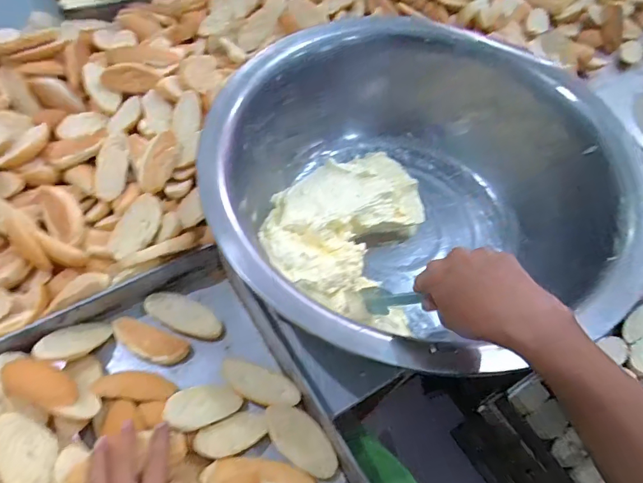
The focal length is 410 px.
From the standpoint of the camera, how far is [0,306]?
0.430 m

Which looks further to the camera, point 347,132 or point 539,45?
point 539,45

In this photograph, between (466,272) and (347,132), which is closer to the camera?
(466,272)

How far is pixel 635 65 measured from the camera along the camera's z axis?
0.916m

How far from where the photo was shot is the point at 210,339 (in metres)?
0.477

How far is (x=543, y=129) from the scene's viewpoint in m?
0.566

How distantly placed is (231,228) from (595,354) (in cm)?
30.8

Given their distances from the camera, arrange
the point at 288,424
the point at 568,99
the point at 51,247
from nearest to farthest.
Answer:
the point at 288,424 < the point at 51,247 < the point at 568,99

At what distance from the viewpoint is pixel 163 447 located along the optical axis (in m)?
0.350

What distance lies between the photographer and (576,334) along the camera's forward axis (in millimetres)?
276

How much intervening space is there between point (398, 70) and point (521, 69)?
161 millimetres

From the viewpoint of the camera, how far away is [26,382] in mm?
384

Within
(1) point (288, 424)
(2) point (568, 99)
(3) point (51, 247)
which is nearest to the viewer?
(1) point (288, 424)

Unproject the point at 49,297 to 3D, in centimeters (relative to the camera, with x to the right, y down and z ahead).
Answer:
(-32.1, 6.6, 46.1)

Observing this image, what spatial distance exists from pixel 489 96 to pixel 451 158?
9.9cm

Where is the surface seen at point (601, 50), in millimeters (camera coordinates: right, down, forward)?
(582, -396, 909)

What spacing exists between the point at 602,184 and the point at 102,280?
0.584 meters

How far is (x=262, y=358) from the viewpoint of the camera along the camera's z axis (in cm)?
47.8

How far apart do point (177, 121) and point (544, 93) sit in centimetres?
49.7

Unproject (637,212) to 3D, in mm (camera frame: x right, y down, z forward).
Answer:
(329, -29, 448)

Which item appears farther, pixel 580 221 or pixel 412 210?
pixel 412 210

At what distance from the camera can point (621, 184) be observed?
47.4 centimetres

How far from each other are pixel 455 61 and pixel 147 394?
59.2 cm
